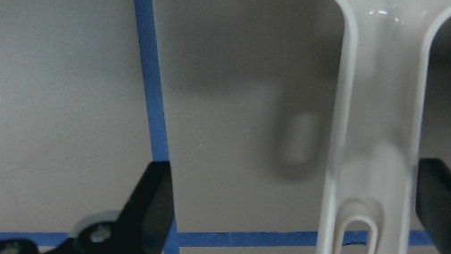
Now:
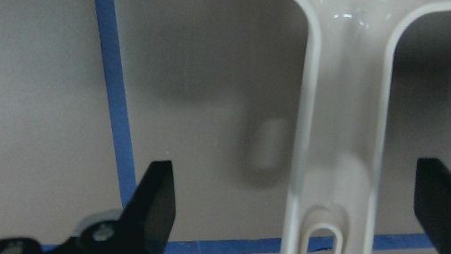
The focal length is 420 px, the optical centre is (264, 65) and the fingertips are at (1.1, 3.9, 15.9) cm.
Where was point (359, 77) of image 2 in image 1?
[395, 72]
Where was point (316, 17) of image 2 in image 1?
[353, 13]
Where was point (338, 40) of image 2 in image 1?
[374, 36]
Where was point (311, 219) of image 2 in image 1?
[346, 211]
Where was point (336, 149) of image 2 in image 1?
[372, 143]
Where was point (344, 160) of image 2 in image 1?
[380, 154]
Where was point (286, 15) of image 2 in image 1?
[320, 13]
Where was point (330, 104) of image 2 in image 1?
[366, 98]
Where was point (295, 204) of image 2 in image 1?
[332, 196]
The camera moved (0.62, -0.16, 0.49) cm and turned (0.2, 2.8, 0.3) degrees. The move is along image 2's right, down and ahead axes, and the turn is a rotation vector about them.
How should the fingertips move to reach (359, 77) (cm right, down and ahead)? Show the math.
Match in image 1: (395, 72)
Lens distortion: small
With the camera's turn undone = (395, 72) rotated by (-0.2, -2.8, -0.3) degrees = (373, 73)
Shift in x = 373 - 359 = 14 px
Pixels from centre = 373 - 264 = 109 px
Depth = (focal length * move right - pixels from centre * move ahead) / shift = (420 * 0.62 - 109 * 0.49) / 14 = (260.4 - 53.41) / 14 = 206.99 / 14 = 14.8 cm
Right of the camera = (x - centre x) * depth / focal length = (359 - 264) * 14.8 / 420 = 3.3 cm
Down from the camera = (y - centre y) * depth / focal length = (77 - 65) * 14.8 / 420 = 0.4 cm
From the fingertips = (right, down, depth) - fingertips = (3.3, 0.4, 14.8) - (1.1, 3.9, 15.9) = (2.2, -3.5, -1.1) cm
Would closing now pinch that exact spot? no
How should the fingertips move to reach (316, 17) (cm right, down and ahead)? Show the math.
Match in image 1: (353, 13)
Lens distortion: small
With the camera's turn undone = (353, 13) rotated by (-0.2, -2.8, -0.3) degrees = (331, 15)
Shift in x = 331 - 316 = 15 px
Pixels from centre = 331 - 264 = 67 px
Depth = (focal length * move right - pixels from centre * move ahead) / shift = (420 * 0.62 - 67 * 0.49) / 15 = (260.4 - 32.83) / 15 = 227.57 / 15 = 15.2 cm
Right of the camera = (x - centre x) * depth / focal length = (316 - 264) * 15.2 / 420 = 1.9 cm
Down from the camera = (y - centre y) * depth / focal length = (17 - 65) * 15.2 / 420 = -1.7 cm
From the fingertips = (right, down, depth) - fingertips = (1.9, -1.7, 15.2) - (1.1, 3.9, 15.9) = (0.8, -5.6, -0.7) cm
Would closing now pinch that exact spot? no
